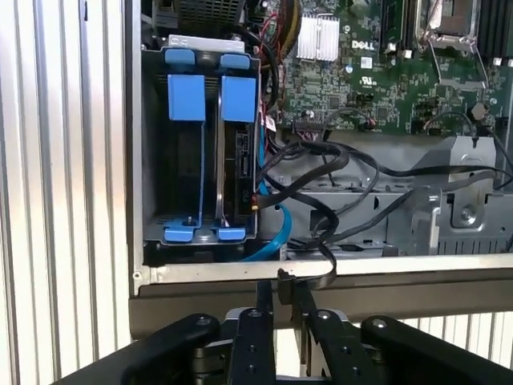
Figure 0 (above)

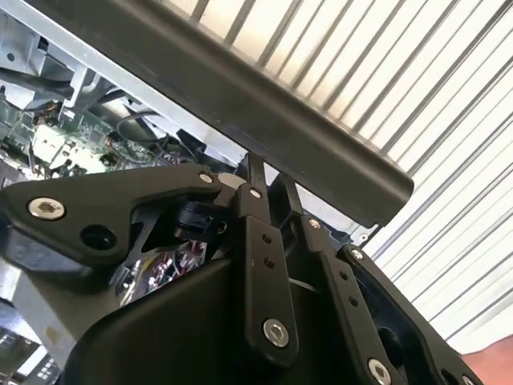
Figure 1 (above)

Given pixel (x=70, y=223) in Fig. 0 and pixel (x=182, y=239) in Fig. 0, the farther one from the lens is pixel (x=70, y=223) in Fig. 0.
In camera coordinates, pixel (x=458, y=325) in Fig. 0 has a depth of 421 mm.
